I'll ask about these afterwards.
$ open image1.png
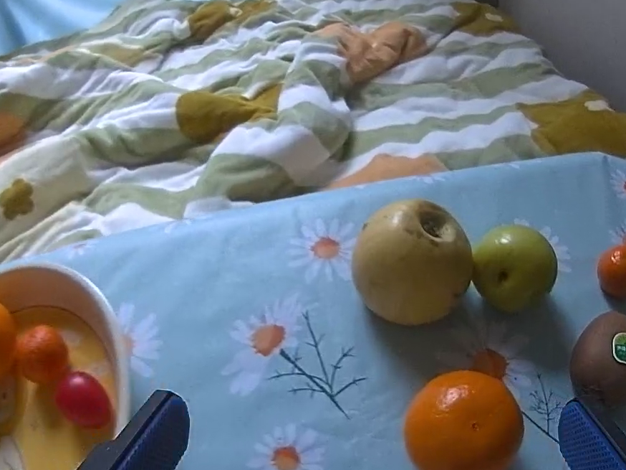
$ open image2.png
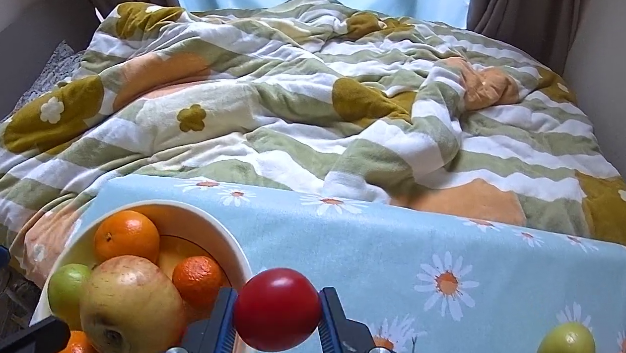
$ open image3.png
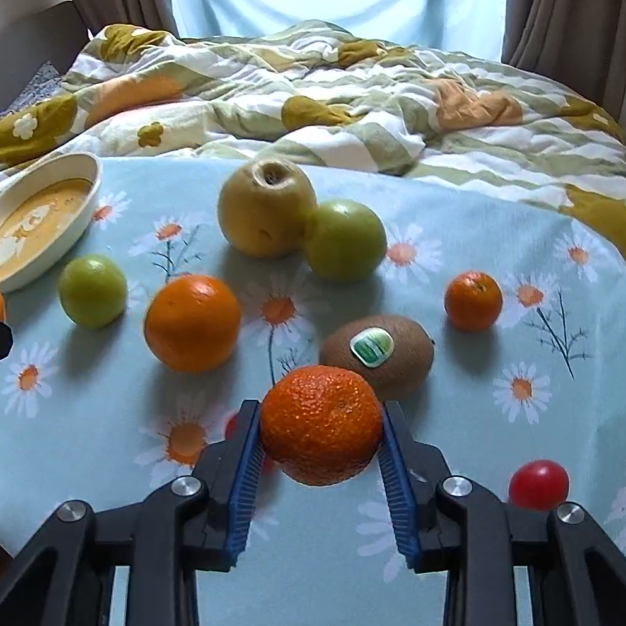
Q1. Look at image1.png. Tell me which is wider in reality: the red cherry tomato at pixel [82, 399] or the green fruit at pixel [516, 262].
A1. green fruit

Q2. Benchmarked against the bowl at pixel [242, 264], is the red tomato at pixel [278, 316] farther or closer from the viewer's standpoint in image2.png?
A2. closer

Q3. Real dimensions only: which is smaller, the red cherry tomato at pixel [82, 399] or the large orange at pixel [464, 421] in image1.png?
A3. red cherry tomato

